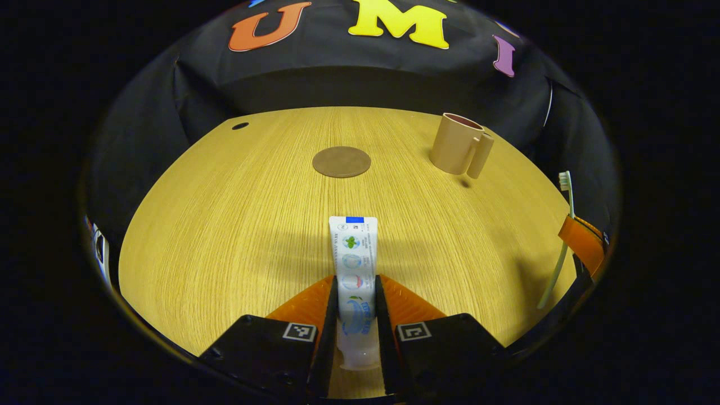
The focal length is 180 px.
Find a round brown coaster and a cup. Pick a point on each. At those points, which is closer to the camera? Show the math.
Round brown coaster: pixel (341, 162), depth ≈ 26.7 cm
Cup: pixel (463, 139), depth ≈ 21.8 cm
Depths: 21.8 < 26.7
Closer to the camera: cup
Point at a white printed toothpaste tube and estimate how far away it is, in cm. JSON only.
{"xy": [353, 229], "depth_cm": 12.5}
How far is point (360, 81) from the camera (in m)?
0.43
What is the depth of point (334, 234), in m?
0.12
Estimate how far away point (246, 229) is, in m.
0.17
